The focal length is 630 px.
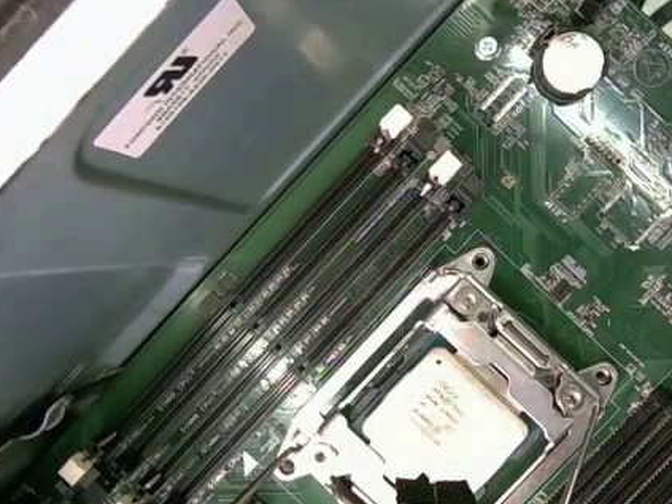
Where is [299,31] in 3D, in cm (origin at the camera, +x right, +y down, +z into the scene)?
(-0.7, -4.3, 12.3)

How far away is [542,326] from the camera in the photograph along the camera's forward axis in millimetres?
201

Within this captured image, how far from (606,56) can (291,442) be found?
0.531 ft

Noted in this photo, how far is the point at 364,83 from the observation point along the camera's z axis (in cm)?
19.9

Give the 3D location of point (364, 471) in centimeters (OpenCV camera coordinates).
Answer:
(0.9, 7.1, 20.3)

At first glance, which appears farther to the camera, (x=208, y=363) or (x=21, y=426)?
(x=208, y=363)

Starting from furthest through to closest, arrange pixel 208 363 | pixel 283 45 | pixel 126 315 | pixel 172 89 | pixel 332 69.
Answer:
pixel 208 363
pixel 126 315
pixel 332 69
pixel 283 45
pixel 172 89

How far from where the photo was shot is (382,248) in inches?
8.05

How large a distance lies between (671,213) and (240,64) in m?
0.153

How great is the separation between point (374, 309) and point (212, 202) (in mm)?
68

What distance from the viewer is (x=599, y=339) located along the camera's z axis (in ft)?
0.654

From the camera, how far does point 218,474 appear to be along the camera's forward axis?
8.41 inches

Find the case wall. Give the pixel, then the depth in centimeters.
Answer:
[253,108], 13.6 centimeters

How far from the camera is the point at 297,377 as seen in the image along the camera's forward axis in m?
0.209

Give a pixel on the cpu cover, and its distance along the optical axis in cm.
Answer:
[526, 348], 19.6 cm

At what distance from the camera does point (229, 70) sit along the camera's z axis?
0.112 metres

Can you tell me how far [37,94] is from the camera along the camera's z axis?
2.47 inches

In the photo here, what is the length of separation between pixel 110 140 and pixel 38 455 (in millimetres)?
165
